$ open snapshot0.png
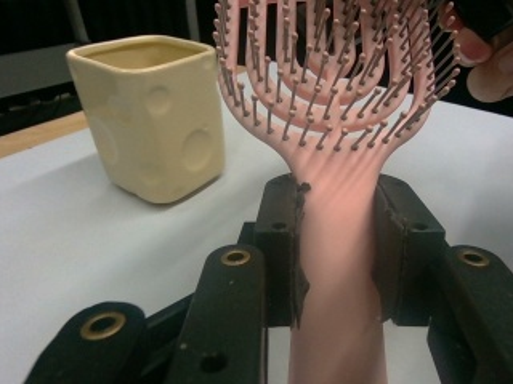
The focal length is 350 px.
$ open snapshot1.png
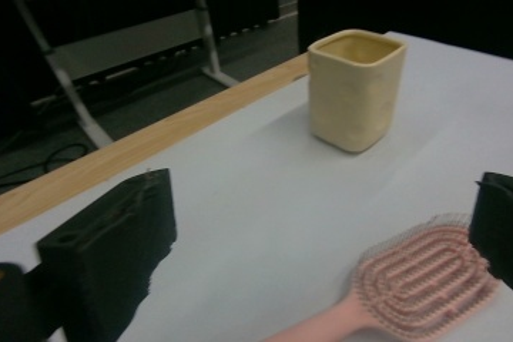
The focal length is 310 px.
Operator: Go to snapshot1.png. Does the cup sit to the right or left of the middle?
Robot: right
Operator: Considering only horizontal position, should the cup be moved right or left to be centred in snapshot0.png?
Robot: right
